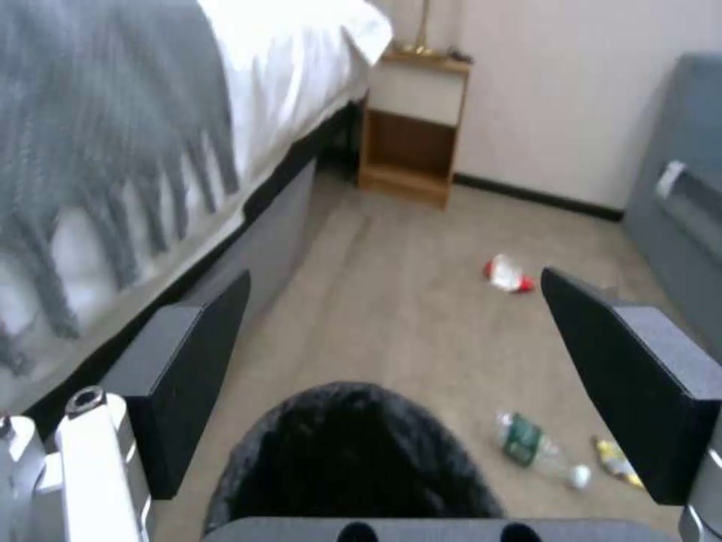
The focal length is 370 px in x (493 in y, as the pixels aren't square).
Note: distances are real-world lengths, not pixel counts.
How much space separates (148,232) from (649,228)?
1714mm

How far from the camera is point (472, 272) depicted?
4.035 ft

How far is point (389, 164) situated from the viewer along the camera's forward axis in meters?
1.708

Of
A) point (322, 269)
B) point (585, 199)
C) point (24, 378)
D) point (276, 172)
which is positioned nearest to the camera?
point (24, 378)

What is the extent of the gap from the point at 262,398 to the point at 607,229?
5.368 ft

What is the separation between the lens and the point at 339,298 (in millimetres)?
1033

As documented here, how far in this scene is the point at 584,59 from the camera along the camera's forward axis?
1560 mm

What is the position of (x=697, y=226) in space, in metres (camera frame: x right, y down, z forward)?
(1.041, -0.109, 1.144)

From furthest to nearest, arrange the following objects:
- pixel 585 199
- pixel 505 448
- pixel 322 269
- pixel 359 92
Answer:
pixel 585 199 → pixel 359 92 → pixel 322 269 → pixel 505 448

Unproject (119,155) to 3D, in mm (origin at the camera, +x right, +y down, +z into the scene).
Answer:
(-242, -88, 366)

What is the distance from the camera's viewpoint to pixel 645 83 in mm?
1538

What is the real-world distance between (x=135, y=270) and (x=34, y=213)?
0.105 m

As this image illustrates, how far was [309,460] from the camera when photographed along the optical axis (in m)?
0.398

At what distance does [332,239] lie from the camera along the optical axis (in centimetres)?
126.9

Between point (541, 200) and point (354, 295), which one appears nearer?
point (354, 295)

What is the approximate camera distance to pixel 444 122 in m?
1.459

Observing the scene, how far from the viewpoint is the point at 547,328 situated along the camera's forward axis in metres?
1.052

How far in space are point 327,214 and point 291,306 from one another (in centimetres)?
48.8

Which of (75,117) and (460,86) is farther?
(460,86)

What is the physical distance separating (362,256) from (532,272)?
1.953 ft

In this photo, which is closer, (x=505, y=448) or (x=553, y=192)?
(x=505, y=448)

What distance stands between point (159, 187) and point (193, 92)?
0.116 m

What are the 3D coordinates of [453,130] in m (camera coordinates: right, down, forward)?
(0.405, -0.480, 1.653)
